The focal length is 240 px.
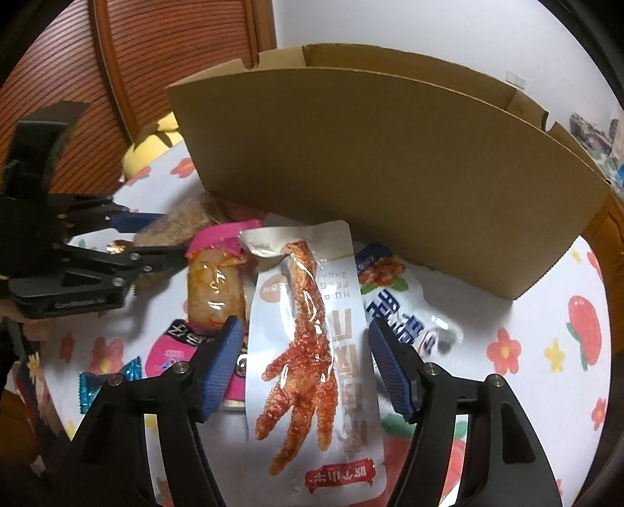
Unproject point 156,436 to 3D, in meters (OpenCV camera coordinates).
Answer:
(-0.096, 0.114, 0.099)

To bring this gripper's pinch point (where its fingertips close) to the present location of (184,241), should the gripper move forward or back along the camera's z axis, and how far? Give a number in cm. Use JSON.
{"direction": "forward", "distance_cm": 3.7}

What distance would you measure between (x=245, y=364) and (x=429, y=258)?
0.135m

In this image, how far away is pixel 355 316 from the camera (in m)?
0.124

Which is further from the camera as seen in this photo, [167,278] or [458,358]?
[167,278]

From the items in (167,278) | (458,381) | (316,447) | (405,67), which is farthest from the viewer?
(405,67)

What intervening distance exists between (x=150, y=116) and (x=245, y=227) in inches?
31.37

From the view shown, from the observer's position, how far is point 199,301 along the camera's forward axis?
12.2 centimetres

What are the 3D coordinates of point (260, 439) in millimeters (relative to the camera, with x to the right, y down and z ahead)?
(-22, 88, 91)

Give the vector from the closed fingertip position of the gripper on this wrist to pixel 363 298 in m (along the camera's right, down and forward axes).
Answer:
(0.032, -0.014, 0.004)

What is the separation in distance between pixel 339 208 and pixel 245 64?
1.128 meters

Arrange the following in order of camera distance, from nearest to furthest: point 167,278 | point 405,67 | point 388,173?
point 388,173 → point 167,278 → point 405,67

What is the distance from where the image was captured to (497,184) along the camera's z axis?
84 mm

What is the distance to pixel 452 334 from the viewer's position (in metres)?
0.129

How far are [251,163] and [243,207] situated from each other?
0.186 feet

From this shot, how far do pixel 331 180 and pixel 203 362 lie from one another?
0.120 m

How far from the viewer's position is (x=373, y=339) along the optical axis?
10.6 centimetres

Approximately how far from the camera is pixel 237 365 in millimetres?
111

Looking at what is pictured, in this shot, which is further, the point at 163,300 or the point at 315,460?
the point at 163,300

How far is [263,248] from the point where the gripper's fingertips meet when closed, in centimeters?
5.0

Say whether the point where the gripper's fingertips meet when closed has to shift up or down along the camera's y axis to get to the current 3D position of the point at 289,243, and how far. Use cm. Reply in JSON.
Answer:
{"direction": "up", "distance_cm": 4.5}

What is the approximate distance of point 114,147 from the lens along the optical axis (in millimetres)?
546

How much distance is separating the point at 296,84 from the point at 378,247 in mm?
109

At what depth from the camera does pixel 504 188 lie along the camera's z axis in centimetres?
8.3

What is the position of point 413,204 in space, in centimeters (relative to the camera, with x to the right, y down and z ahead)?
(6.1, -3.0, 12.4)

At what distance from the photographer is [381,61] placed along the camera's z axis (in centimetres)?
22.2

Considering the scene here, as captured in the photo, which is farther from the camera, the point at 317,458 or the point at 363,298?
the point at 363,298
